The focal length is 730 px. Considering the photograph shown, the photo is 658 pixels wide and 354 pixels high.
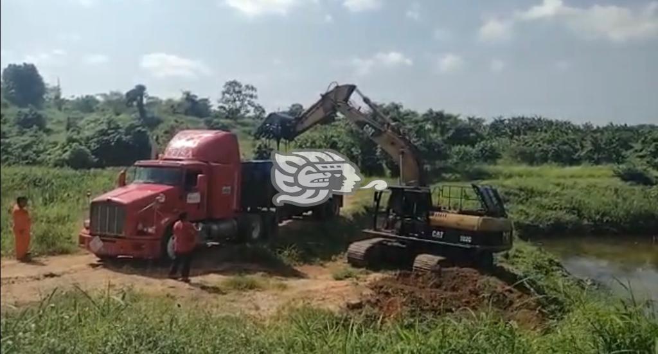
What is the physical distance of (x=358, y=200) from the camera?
641 centimetres

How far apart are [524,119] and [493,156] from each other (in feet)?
1.48

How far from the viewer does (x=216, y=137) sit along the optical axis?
7.74 meters

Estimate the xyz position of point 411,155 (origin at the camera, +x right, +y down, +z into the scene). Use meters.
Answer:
(0.74, -0.20, 6.56)

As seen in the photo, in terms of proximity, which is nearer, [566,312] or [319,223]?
[566,312]

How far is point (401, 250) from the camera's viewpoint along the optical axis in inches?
261

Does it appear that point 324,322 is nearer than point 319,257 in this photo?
Yes

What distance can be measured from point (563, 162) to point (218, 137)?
357 centimetres

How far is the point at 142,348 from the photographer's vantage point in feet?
14.9

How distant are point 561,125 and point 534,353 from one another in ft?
7.12

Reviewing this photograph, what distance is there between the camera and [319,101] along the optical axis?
6555 millimetres

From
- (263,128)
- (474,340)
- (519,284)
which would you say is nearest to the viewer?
(474,340)

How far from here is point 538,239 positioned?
6.46 metres

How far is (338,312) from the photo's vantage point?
18.6 ft

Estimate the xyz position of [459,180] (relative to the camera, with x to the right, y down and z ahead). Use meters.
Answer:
(1.14, 0.03, 6.39)

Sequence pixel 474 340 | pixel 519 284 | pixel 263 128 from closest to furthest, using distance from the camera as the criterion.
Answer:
pixel 474 340 < pixel 519 284 < pixel 263 128

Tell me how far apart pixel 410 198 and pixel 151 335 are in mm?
2729

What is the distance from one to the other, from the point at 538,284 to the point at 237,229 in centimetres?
328

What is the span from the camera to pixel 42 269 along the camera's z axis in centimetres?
699

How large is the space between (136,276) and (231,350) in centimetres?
277

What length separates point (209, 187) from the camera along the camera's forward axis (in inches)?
309

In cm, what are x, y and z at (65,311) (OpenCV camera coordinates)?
(-196, 100, 541)

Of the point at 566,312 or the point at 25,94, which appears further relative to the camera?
the point at 25,94
